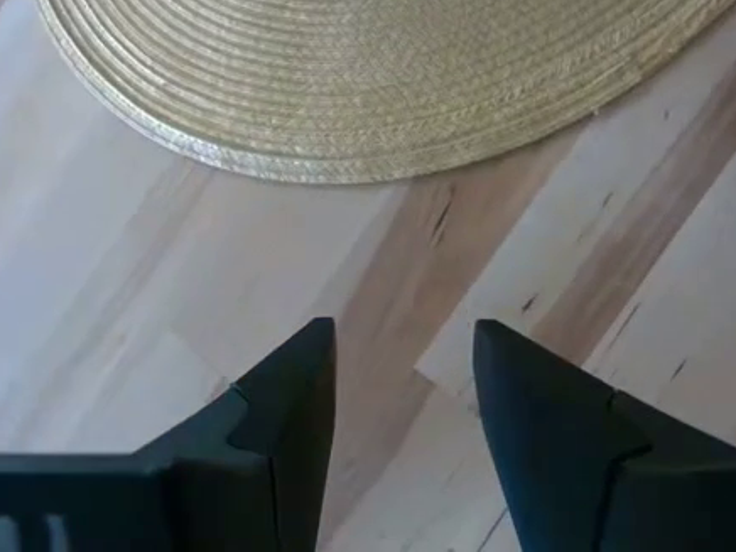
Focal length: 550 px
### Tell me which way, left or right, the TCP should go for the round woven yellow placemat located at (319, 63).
left

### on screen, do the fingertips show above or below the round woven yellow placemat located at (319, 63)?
below

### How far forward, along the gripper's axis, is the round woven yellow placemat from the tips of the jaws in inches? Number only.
5.2

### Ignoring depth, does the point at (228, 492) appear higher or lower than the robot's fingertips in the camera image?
lower

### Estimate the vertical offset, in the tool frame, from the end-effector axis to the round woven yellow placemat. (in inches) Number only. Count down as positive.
-2.1

